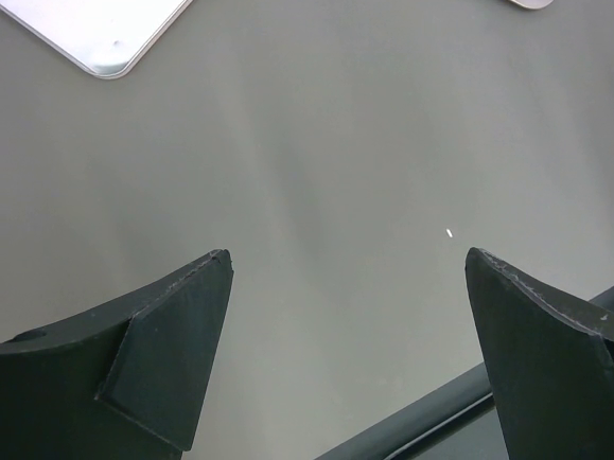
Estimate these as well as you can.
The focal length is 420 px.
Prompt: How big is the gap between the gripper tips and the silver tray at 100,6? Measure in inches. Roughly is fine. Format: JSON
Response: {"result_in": 11}

